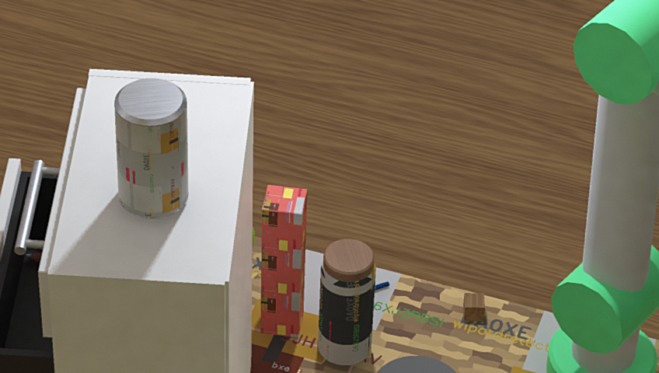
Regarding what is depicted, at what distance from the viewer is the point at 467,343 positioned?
8.721 ft

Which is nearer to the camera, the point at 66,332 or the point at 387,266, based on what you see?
the point at 66,332

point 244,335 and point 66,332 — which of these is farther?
point 244,335

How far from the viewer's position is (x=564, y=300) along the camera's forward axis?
8.274 feet

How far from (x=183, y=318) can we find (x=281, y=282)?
440 millimetres

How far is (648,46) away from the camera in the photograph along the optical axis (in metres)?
2.26

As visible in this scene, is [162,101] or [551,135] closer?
[162,101]

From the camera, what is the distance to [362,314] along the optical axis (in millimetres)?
2572

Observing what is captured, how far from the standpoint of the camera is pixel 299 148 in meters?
3.80

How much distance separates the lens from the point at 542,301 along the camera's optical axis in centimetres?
356.4

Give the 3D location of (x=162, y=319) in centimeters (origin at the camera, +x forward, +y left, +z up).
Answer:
(217.1, 15.4, -12.3)

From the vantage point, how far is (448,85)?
3932 mm

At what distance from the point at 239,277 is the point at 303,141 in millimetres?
1519

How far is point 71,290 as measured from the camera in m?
2.15

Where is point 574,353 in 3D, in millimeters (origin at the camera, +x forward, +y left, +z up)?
(2591, -270, -183)

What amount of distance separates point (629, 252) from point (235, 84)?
0.46 metres

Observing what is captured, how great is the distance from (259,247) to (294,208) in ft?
0.78
